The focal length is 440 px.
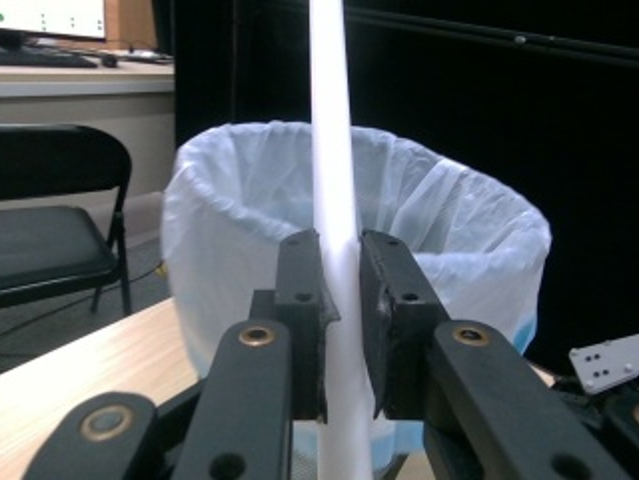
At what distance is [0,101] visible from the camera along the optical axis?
1222mm

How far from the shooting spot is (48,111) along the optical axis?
1344 millimetres

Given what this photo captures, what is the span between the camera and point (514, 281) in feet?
0.72

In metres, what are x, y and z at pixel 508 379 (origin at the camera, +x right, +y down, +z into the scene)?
(0.027, 0.020, 0.062)

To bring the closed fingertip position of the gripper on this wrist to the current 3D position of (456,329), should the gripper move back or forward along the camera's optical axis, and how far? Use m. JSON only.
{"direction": "back", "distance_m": 0.040}

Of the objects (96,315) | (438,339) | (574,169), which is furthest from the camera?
(96,315)

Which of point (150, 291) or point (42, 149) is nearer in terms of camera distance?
point (42, 149)

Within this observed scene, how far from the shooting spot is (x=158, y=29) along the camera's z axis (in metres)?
2.07

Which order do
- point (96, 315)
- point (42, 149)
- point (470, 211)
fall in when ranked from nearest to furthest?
point (470, 211), point (42, 149), point (96, 315)

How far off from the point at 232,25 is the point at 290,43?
0.642 feet

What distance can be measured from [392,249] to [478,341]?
1.24 inches

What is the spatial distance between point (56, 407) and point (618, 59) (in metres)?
1.21

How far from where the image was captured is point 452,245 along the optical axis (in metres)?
0.35

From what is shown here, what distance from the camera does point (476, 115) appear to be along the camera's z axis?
1.18 meters

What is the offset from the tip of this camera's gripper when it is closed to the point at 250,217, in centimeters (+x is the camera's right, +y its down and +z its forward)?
(-3.7, -1.8, 9.1)

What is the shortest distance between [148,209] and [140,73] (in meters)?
0.57

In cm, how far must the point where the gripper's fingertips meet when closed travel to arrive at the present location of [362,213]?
29.6

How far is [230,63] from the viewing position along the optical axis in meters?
1.46

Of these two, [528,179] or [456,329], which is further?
[528,179]

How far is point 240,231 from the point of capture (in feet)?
0.68

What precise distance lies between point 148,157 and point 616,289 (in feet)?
5.34

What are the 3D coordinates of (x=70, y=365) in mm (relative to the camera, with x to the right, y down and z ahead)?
(-259, 130, 436)

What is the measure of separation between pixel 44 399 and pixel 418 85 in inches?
45.61

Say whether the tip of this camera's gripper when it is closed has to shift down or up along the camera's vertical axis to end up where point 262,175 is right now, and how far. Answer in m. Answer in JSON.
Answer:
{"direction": "up", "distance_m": 0.063}

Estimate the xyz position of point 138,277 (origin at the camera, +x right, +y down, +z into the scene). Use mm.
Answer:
(-708, 145, 1660)

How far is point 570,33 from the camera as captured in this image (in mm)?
1024

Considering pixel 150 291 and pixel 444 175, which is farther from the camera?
pixel 150 291
